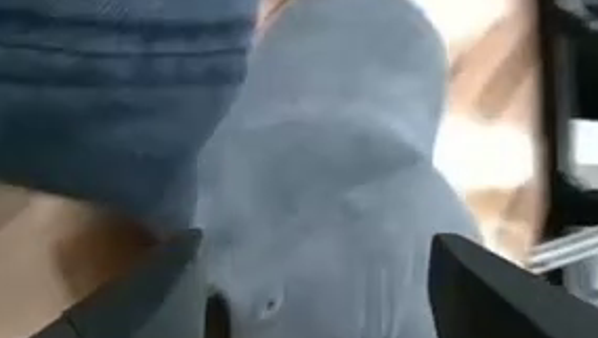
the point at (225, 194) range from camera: 184 millimeters
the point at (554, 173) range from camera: 828 millimeters
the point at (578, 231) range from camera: 793 millimeters
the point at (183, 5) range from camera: 119 millimeters
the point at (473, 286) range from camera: 90 millimeters
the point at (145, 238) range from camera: 201 millimeters
